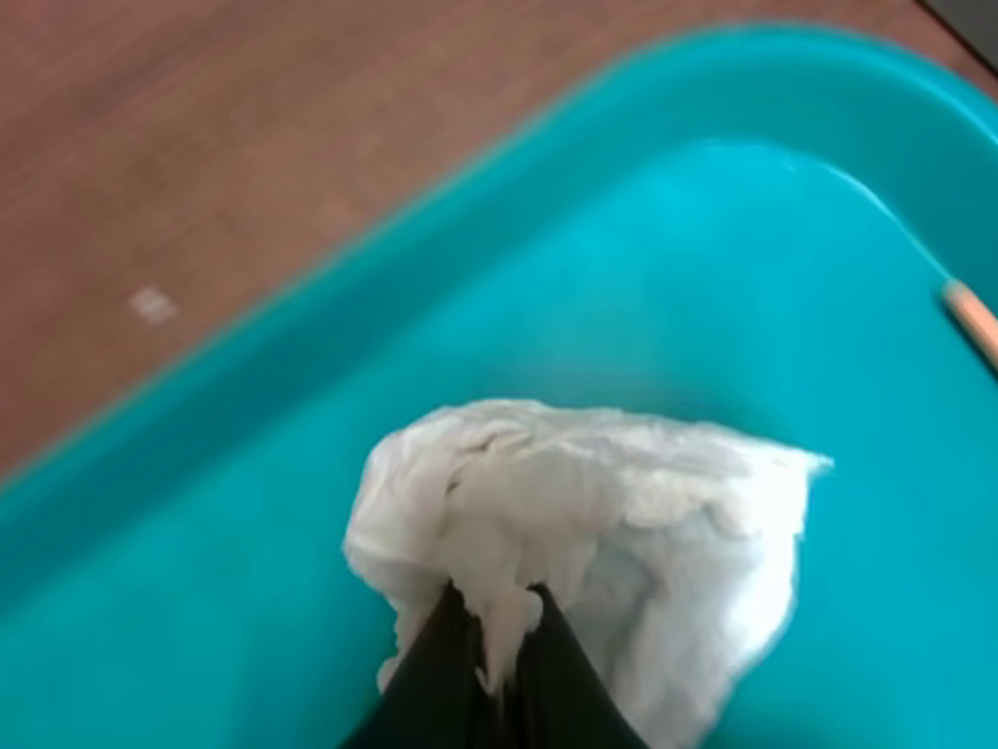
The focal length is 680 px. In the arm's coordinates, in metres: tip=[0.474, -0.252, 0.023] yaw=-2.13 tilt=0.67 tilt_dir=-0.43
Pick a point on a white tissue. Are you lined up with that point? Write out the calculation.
White tissue: pixel (637, 510)
Where the gripper would land, going straight down: (505, 598)
Error right in the picture ≈ 0.020 m
Error up in the picture ≈ 0.015 m
Picture right, in the arm's axes = (cos(yaw), sin(yaw)) = (cos(-2.13), sin(-2.13)) = (-0.531, -0.848)
Picture up, in the arm's axes = (-sin(yaw), cos(yaw)) = (0.848, -0.531)
Move = error right · picture right + error up · picture up = 0.020 · (-0.531, -0.848) + 0.015 · (0.848, -0.531) = (0.002, -0.025) m
New position = tip + move = (0.474, -0.252) + (0.002, -0.025) = (0.476, -0.277) m
Length of the move = √(0.002² + (-0.025)²) = 0.025 m
Lined up (within 0.02 m)? 0.025 ≥ 0.02, so no
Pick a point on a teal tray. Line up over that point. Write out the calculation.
Teal tray: pixel (685, 261)
Where the gripper would land, going straight down: (505, 598)
Error right in the picture ≈ 0.033 m
Error up in the picture ≈ 0.061 m
Picture right, in the arm's axes = (cos(yaw), sin(yaw)) = (cos(-2.13), sin(-2.13)) = (-0.531, -0.848)
Picture up, in the arm's axes = (-sin(yaw), cos(yaw)) = (0.848, -0.531)
Move = error right · picture right + error up · picture up = 0.033 · (-0.531, -0.848) + 0.061 · (0.848, -0.531) = (0.034, -0.060) m
New position = tip + move = (0.474, -0.252) + (0.034, -0.060) = (0.508, -0.312) m
Length of the move = √(0.034² + (-0.060)²) = 0.069 m
Lined up before moving (within 0.02 m)? 0.069 ≥ 0.02, so no
